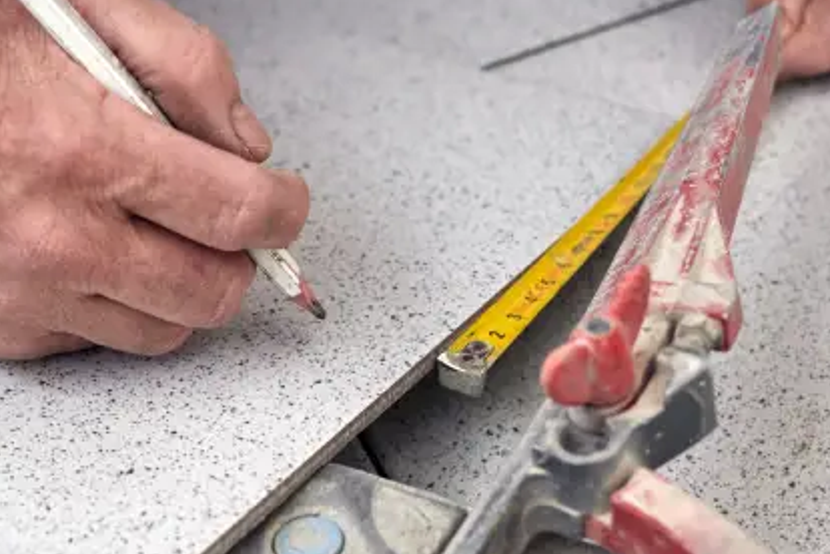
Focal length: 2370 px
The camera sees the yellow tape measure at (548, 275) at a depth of 25 inches.
